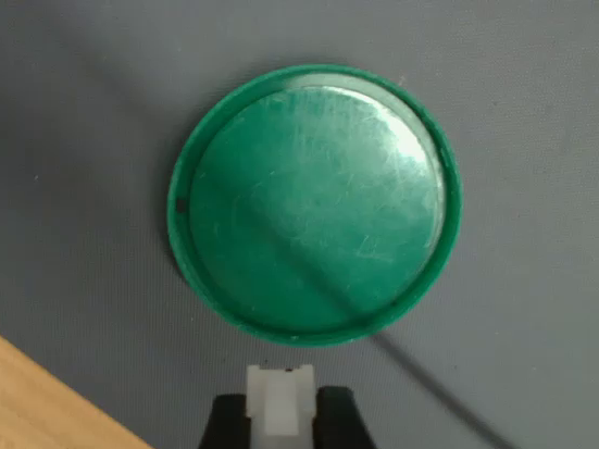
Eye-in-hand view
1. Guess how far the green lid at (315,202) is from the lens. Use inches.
7.7 in
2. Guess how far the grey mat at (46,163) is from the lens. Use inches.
7.6 in
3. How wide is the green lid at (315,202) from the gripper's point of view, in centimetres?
8.6 cm
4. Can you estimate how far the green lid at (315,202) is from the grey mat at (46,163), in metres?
0.080 m
